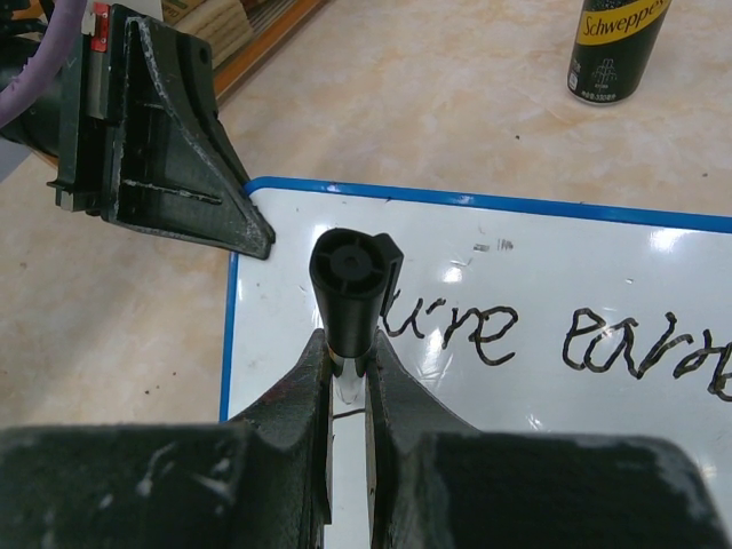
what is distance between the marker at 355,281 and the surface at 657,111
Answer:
approximately 0.403 meters
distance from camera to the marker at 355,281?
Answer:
approximately 0.071 meters
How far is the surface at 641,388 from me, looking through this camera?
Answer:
approximately 0.171 meters
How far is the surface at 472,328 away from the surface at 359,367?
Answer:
approximately 0.089 meters
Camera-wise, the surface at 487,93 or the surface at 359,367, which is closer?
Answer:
the surface at 359,367
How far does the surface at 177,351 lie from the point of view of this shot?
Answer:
approximately 0.359 meters
